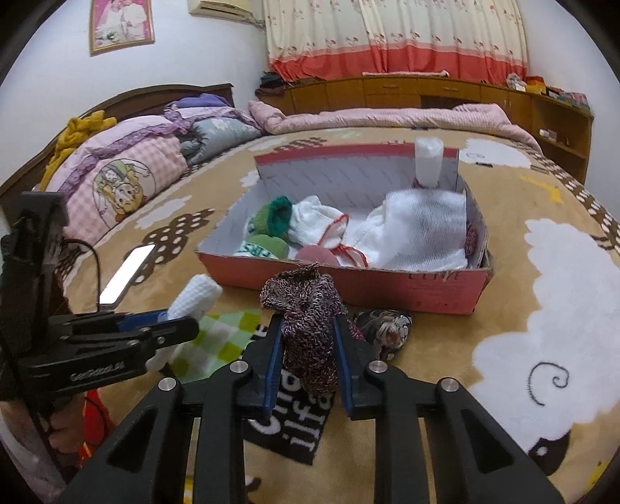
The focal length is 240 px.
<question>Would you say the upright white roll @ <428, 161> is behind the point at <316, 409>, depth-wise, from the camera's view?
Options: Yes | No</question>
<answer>Yes</answer>
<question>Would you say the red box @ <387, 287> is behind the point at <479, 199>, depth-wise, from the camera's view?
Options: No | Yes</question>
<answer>No</answer>
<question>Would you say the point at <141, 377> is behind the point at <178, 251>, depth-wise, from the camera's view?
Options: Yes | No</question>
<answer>No</answer>
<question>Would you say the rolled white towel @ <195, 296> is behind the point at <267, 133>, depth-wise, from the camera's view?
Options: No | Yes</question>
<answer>No</answer>
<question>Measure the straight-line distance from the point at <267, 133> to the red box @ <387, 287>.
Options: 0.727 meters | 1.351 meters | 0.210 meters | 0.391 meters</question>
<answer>1.351 meters</answer>
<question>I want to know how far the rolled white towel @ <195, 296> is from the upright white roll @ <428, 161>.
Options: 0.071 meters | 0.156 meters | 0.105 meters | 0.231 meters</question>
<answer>0.231 meters</answer>
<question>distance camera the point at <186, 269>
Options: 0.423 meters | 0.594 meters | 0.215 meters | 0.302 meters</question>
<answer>0.302 meters</answer>
